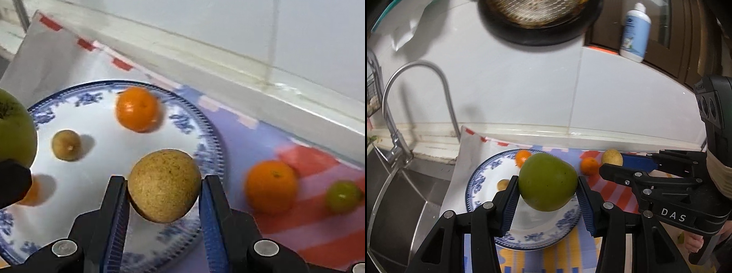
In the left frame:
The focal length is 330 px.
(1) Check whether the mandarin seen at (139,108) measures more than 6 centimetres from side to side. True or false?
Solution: False.
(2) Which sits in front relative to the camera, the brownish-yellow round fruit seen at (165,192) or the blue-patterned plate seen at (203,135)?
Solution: The brownish-yellow round fruit.
